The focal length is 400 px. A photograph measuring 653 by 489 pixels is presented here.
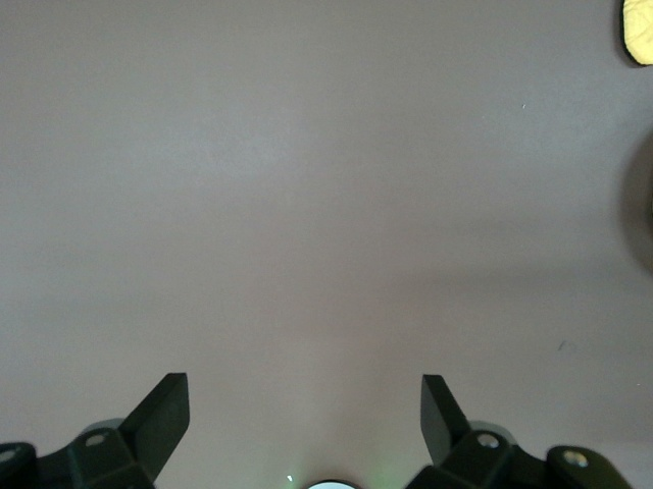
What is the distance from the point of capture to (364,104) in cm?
58.6

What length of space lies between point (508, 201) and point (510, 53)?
0.211 metres

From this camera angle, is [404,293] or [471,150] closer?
[471,150]

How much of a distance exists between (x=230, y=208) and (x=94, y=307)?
0.300m

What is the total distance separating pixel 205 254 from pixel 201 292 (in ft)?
0.218

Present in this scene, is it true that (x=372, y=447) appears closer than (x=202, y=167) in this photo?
No

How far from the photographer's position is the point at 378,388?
66.1 centimetres

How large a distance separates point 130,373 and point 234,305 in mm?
234

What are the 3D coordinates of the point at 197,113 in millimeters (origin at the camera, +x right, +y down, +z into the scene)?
(-204, -209, 607)

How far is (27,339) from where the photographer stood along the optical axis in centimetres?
69.5

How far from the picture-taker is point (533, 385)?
64.1 cm

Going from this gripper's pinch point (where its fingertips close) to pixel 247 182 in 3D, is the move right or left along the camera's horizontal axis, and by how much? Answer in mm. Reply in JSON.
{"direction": "left", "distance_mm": 119}

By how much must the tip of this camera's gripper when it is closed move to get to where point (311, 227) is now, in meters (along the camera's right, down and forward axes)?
(-0.018, -0.096, 0.460)

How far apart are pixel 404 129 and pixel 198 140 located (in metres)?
0.317

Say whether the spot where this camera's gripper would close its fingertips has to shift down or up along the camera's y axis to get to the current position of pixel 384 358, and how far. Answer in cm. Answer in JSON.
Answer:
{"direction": "down", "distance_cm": 11.8}

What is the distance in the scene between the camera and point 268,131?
0.604 m

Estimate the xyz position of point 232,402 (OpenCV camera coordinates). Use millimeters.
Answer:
(-170, 269, 686)

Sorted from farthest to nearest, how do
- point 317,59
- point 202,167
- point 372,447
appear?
1. point 372,447
2. point 202,167
3. point 317,59

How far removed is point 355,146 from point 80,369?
24.29 inches

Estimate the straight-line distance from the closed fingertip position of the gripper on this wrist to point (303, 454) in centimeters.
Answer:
60.9

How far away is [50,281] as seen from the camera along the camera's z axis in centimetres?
67.3

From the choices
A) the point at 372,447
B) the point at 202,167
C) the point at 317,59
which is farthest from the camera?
the point at 372,447

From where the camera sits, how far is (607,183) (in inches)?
22.87

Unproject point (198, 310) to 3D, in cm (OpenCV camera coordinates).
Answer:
(-22.0, 10.3, 66.2)

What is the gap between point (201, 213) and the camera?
633 millimetres

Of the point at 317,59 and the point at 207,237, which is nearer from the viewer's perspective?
the point at 317,59

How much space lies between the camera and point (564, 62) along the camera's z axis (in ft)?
1.829
